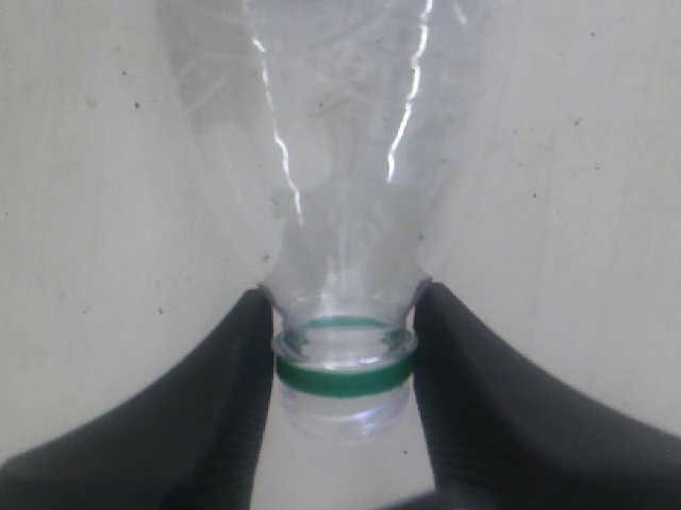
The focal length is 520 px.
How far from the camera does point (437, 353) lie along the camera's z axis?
105 millimetres

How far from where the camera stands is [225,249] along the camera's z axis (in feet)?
0.487

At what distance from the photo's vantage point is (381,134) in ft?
0.431

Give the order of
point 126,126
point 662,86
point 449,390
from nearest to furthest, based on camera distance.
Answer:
point 449,390
point 662,86
point 126,126

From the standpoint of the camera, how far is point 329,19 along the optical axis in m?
0.126

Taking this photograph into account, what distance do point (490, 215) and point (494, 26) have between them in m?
0.045

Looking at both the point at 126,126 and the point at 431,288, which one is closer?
the point at 431,288

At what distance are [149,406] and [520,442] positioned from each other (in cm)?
5.1

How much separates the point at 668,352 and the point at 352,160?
0.091 metres

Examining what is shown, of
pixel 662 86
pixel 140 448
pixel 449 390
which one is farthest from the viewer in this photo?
pixel 662 86

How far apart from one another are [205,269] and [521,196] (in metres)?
0.088

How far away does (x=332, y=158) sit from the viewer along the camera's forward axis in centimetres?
13.4

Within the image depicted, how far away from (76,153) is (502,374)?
13.1 centimetres

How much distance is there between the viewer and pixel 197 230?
149mm

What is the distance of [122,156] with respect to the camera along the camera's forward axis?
0.490ft

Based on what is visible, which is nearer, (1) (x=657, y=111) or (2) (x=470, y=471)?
(2) (x=470, y=471)

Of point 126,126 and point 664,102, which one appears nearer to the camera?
point 664,102

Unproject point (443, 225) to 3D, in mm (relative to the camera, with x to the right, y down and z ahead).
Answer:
(27, -1, 135)

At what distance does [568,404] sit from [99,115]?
0.449 ft

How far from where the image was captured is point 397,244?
0.137 metres

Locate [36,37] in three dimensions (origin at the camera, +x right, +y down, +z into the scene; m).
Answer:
(-0.085, -0.055, 0.149)

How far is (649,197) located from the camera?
0.125 m

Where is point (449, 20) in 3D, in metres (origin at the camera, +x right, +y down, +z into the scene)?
(0.026, -0.050, 0.125)
